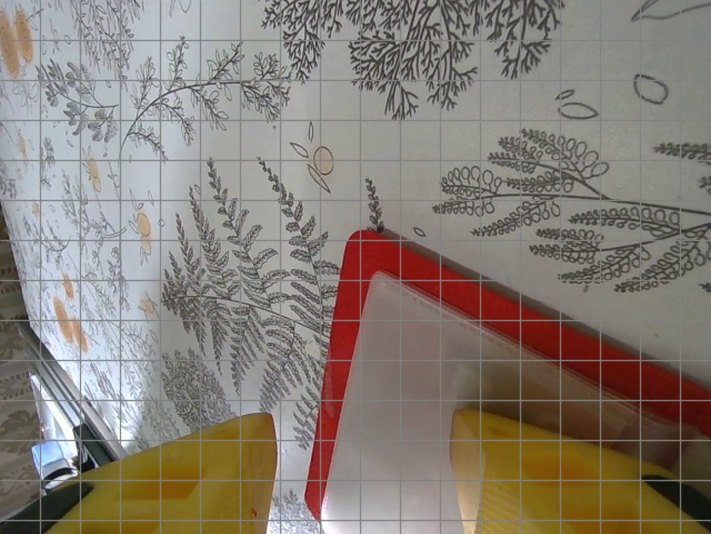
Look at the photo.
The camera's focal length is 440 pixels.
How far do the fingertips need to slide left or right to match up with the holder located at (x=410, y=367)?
right: 1.1 cm
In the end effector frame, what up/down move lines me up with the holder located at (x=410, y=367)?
up: 0.5 cm
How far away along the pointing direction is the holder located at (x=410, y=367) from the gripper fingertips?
about 1.5 cm
